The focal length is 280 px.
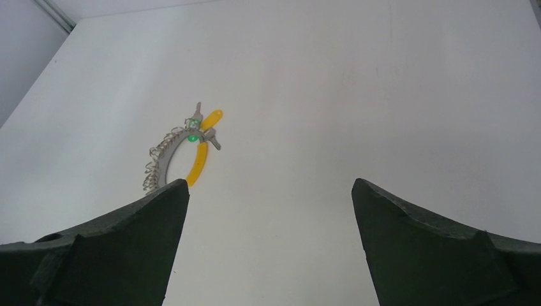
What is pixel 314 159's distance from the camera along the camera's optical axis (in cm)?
41.7

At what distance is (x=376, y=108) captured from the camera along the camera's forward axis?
0.431 meters

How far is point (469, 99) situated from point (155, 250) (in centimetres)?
46.1

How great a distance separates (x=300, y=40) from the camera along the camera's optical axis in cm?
54.4

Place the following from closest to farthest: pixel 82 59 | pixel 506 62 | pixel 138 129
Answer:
1. pixel 506 62
2. pixel 138 129
3. pixel 82 59

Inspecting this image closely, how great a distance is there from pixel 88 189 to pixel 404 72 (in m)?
0.589

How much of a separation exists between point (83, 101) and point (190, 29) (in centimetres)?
29.6

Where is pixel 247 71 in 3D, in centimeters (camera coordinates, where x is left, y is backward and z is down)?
(5.1, -53.9, -16.2)

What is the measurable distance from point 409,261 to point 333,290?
0.275m

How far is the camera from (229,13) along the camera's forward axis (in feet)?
2.114

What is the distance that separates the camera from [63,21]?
0.833 meters

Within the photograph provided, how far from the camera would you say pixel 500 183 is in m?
0.338

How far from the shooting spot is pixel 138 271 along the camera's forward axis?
3.64 inches

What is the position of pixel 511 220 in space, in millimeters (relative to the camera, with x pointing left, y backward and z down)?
(-279, -318, 79)

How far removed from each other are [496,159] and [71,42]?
3.279 ft

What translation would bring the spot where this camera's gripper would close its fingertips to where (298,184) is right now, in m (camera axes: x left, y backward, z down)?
(-0.039, -0.254, 0.029)

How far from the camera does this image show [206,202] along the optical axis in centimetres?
42.5

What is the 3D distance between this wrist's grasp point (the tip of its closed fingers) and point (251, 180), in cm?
27.8

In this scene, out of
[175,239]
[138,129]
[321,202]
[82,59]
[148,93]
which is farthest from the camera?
[82,59]

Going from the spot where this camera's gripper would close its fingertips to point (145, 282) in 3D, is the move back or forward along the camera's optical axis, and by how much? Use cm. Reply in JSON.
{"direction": "back", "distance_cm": 5.2}

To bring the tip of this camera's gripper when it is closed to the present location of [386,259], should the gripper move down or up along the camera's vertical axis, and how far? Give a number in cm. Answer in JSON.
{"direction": "down", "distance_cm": 2.4}

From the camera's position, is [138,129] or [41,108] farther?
[41,108]

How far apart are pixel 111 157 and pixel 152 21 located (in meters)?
0.402

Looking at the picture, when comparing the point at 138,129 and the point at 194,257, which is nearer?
the point at 194,257

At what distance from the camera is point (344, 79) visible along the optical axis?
47.2cm

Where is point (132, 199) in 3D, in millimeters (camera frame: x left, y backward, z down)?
(238, -461, 79)

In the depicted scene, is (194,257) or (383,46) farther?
(383,46)
